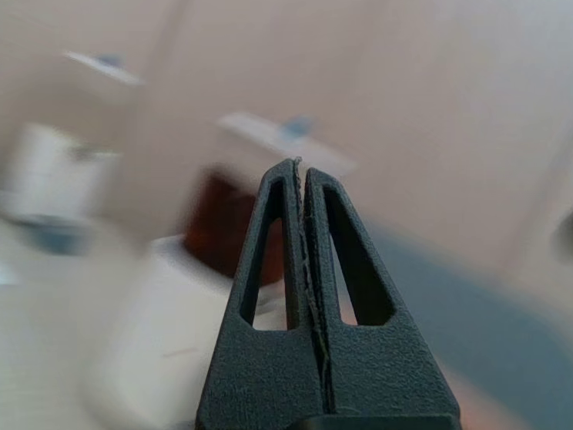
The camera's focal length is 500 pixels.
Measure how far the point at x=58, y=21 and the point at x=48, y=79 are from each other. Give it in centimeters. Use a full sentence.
The distance from the point at x=58, y=21 to the point at x=48, y=79 is 14.2 cm.

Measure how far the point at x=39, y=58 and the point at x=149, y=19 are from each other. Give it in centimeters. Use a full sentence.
The distance from the point at x=39, y=58 to the point at x=149, y=19 is 28.9 cm.

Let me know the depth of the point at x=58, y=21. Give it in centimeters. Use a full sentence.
The camera is separated from the point at x=58, y=21 by 115.5 cm.

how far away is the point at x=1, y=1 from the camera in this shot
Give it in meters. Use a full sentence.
The camera is separated from the point at x=1, y=1 by 1.091 m.

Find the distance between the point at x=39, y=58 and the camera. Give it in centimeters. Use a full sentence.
The distance between the lens and the point at x=39, y=58 is 117.9 cm.

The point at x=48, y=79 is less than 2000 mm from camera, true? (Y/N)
Y.

